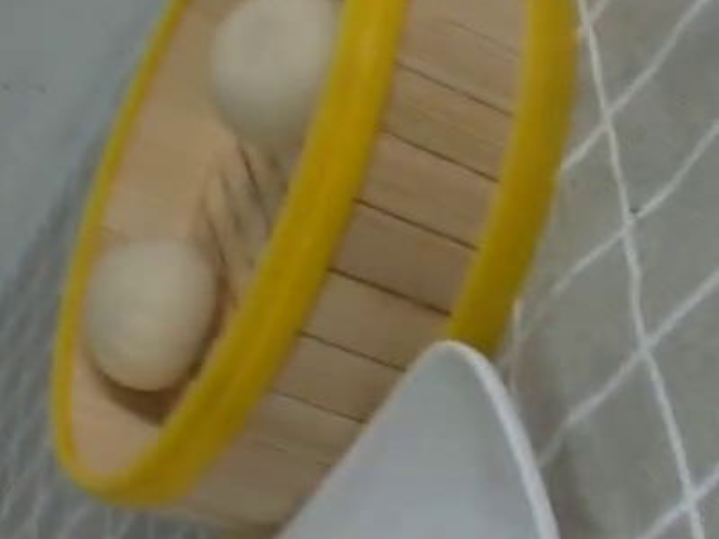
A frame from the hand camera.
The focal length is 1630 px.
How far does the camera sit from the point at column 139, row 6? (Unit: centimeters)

It's roughly 92.1 cm from the lens.

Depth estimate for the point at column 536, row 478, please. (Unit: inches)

13.6 in, roughly.

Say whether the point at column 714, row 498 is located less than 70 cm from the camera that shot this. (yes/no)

Yes.

